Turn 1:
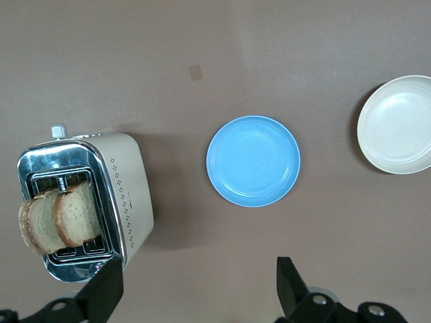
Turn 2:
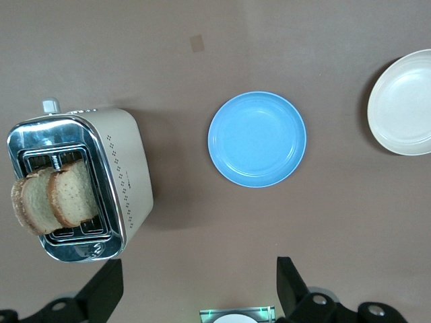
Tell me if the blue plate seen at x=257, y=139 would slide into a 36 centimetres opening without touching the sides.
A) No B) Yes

B)

